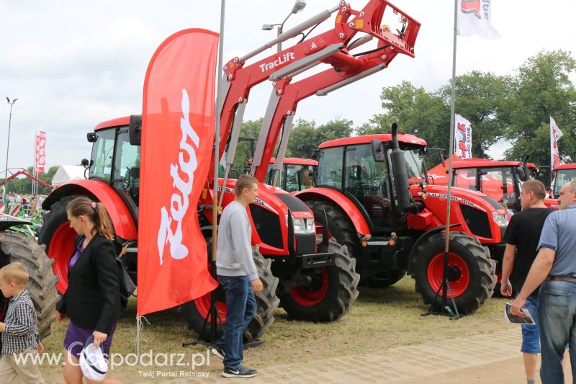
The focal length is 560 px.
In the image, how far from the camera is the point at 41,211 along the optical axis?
65.1 feet

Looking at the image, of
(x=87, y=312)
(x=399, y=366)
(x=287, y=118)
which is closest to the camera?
(x=87, y=312)

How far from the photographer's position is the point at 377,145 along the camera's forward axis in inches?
340

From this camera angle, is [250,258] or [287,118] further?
[287,118]

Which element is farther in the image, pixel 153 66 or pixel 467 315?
pixel 467 315

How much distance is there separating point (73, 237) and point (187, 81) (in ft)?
11.5

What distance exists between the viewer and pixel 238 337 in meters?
4.89

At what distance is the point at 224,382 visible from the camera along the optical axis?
15.3ft

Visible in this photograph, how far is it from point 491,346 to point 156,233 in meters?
3.88

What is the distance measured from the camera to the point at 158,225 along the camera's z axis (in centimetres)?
476

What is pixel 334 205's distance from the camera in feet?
30.4

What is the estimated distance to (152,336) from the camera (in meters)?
6.27

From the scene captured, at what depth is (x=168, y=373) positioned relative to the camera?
4.91m

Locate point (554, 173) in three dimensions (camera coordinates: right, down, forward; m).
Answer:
(7.62, -0.52, 16.17)

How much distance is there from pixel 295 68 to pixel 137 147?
2222mm

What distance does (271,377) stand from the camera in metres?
4.86

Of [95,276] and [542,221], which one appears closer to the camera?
[95,276]

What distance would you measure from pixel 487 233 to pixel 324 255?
3.30 meters

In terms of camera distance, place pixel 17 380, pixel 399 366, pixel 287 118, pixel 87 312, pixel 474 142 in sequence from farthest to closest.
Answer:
pixel 474 142, pixel 287 118, pixel 399 366, pixel 17 380, pixel 87 312

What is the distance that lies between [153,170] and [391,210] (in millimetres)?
5050

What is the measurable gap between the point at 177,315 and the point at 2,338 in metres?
3.90

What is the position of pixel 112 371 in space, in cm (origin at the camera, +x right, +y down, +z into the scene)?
(-153, 156, 493)

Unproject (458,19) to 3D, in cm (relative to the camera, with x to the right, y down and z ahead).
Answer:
(245, -248, 812)
